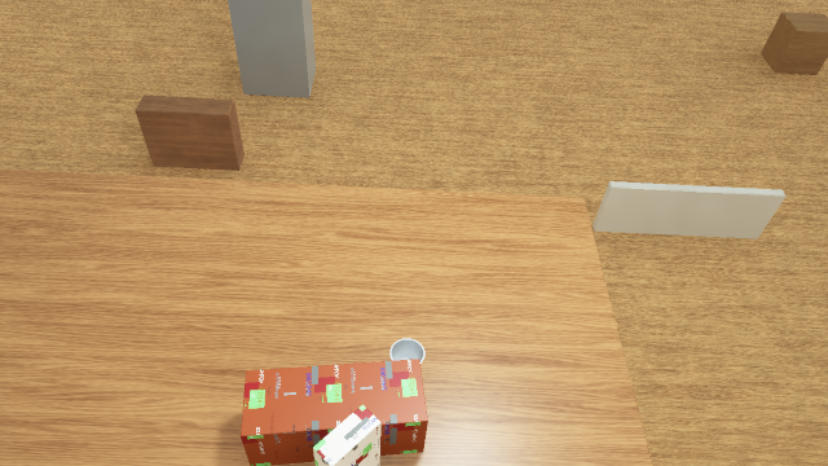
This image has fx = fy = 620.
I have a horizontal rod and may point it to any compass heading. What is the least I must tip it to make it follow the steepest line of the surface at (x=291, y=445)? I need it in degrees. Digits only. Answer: 90
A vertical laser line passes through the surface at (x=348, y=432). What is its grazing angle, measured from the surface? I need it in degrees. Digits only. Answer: 90
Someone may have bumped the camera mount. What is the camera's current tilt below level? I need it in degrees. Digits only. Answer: 46
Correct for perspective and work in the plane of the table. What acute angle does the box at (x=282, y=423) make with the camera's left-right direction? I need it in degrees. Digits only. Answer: 7
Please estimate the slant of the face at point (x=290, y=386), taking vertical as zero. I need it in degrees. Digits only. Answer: 90
